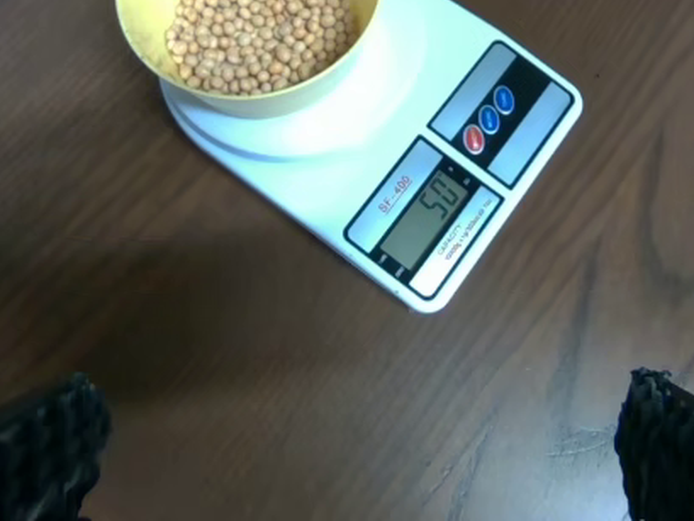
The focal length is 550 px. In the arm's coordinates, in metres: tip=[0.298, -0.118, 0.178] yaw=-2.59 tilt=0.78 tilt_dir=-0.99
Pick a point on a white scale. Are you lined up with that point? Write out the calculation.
White scale: at (402, 165)
Where the gripper would land if lowered vertically: (373, 404)
Offset right in the image: about 0.015 m
Offset up in the image: about 0.116 m
Image right, in the arm's axes = (cos(yaw), sin(yaw)) = (cos(-2.59), sin(-2.59)) = (-0.852, -0.524)
Image up, in the arm's axes = (-sin(yaw), cos(yaw)) = (0.524, -0.852)
Move = offset right * image right + offset up * image up = 0.015 * (-0.852, -0.524) + 0.116 * (0.524, -0.852) = (0.048, -0.107) m
Target = tip + move = (0.298, -0.118) + (0.048, -0.107) = (0.346, -0.225) m
Distance to move = sqrt(0.048^2 + (-0.107)^2) = 0.117 m
Lined up (within 0.02 m)? 0.117 >= 0.02, so no
